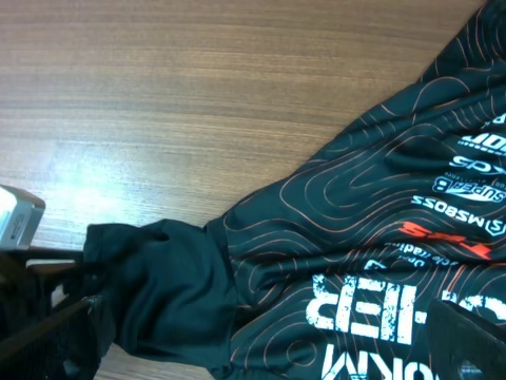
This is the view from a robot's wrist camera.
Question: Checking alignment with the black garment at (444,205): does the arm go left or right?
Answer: right

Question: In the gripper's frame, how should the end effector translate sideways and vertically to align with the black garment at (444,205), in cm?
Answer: 16.8 to the right, 8.0 down

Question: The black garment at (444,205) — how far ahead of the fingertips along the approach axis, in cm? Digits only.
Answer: 22.2

